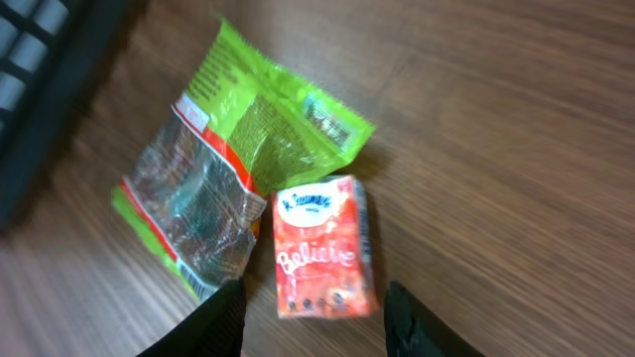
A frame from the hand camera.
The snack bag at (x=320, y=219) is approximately 52mm in width.
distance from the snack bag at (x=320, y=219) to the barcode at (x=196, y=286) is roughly 90mm
